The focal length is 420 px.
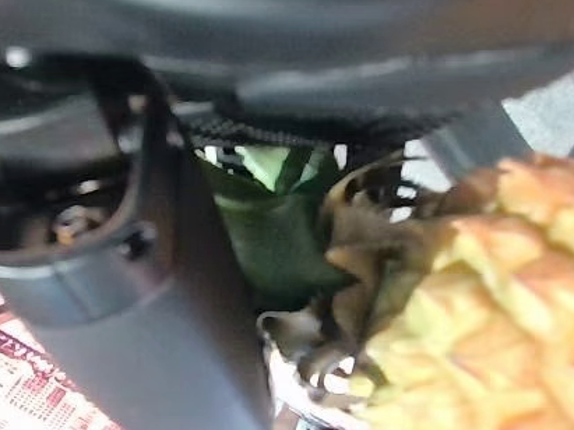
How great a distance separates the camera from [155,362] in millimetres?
63

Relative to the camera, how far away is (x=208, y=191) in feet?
0.227

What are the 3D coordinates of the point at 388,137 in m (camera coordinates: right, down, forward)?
(0.019, -0.014, 0.083)

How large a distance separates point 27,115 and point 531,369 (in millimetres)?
102

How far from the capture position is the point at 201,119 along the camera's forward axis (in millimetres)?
65

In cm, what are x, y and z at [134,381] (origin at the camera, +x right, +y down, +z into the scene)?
(-2.5, 2.7, 6.5)

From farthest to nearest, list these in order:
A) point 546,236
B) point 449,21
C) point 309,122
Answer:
1. point 546,236
2. point 309,122
3. point 449,21

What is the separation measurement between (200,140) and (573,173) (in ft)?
0.285

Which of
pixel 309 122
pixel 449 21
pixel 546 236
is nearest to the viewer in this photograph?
pixel 449 21

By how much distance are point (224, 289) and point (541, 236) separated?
2.82 inches

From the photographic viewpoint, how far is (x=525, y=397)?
0.292 ft

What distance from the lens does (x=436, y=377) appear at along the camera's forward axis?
0.099 metres

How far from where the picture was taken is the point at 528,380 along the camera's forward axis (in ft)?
0.292

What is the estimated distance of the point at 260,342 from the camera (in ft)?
0.297

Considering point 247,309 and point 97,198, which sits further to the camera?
point 247,309

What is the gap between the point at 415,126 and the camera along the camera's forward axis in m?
0.075

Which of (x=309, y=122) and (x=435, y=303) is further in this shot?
(x=435, y=303)

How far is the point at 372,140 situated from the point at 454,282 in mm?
40

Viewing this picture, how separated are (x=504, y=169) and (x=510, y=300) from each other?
3.4 centimetres

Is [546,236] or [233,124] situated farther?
[546,236]

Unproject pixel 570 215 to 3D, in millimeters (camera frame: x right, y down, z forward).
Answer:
(61, 0, 95)

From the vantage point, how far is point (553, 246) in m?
0.094
